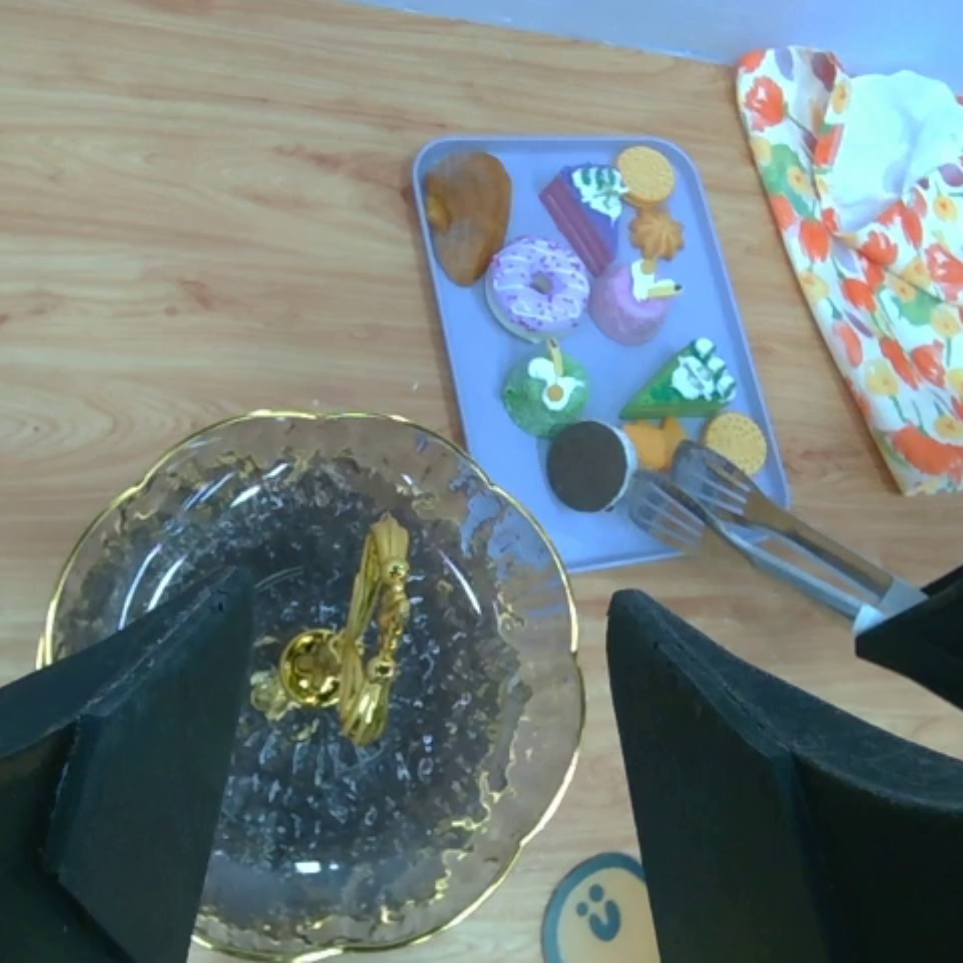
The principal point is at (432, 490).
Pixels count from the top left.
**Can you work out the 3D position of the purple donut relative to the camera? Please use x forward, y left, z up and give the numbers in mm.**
(574, -70, 136)

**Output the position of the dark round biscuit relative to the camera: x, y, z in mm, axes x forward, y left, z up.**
(541, -96, 16)

